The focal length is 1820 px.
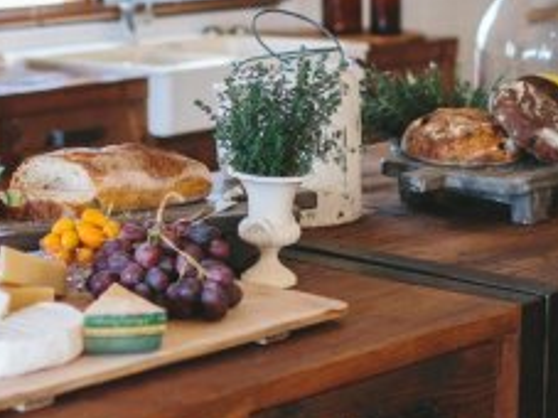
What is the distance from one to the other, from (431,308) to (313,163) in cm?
52

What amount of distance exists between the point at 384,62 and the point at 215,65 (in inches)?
41.1

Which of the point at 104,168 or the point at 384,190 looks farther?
the point at 384,190

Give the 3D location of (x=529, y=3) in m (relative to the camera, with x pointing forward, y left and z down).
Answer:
(4.01, -0.55, -0.45)

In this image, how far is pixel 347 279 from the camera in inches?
108

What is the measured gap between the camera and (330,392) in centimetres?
230

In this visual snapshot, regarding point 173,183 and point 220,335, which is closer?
point 220,335

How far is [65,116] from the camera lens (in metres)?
5.22

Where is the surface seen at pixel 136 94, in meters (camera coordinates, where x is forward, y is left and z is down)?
(5.39, 0.42, -0.34)

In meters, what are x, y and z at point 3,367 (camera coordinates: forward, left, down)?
(2.10, 0.32, 0.18)

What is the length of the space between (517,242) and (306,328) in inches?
27.1

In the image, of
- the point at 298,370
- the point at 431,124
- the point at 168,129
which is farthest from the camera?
the point at 168,129

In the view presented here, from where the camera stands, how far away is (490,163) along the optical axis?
125 inches

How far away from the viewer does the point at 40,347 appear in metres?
2.13

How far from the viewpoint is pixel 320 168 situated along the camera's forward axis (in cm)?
305

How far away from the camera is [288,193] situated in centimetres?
266

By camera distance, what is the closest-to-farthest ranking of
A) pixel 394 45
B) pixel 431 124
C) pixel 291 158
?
pixel 291 158 → pixel 431 124 → pixel 394 45

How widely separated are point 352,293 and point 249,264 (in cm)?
16

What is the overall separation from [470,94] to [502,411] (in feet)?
3.21

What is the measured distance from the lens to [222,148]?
2.78m

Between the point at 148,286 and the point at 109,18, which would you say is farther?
the point at 109,18

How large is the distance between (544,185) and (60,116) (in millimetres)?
2346

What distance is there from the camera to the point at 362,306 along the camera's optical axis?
2570mm
